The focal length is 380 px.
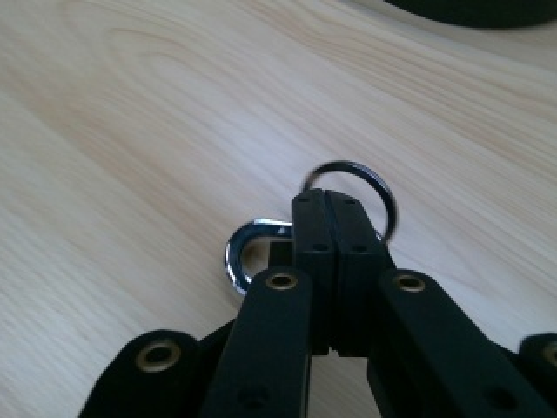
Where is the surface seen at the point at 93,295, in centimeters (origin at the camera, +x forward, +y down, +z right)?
(11.1, 2.5, -5.4)

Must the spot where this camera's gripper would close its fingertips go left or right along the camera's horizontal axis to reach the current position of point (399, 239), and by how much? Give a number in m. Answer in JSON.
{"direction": "right", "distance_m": 0.026}

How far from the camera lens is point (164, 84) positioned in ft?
0.483

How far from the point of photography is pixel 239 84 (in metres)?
0.147

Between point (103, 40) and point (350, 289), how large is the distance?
0.146 m

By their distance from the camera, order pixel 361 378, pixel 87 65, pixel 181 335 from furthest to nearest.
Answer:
pixel 87 65
pixel 361 378
pixel 181 335

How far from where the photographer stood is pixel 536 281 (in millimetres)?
113

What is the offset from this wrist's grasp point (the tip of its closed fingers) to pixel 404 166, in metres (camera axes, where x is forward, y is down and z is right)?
(0.019, -0.021, 0.031)

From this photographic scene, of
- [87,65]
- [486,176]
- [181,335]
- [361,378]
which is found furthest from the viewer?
[87,65]

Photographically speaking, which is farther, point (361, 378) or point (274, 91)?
point (274, 91)

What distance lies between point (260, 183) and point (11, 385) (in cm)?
8.8

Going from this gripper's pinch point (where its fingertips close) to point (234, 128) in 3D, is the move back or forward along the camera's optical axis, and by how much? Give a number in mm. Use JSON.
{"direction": "forward", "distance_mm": 26}

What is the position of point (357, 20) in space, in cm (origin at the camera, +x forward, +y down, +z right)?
(16.5, -8.3, 3.5)

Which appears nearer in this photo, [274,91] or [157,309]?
[157,309]

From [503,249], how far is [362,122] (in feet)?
0.211

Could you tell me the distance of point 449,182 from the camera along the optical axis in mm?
129

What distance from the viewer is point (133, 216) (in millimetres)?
122

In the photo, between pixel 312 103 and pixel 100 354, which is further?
pixel 312 103

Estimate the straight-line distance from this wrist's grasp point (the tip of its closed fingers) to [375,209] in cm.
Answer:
2.3

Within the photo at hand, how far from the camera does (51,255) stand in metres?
0.116

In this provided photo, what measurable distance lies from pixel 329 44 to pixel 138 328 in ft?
0.424

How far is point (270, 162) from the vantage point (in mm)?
131

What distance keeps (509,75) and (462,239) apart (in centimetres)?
8.0

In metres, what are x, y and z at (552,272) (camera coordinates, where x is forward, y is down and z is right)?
(0.114, 0.020, 0.086)

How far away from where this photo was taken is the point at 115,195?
0.412ft

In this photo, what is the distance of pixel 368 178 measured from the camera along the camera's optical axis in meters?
0.128

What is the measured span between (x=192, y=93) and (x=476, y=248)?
114 millimetres
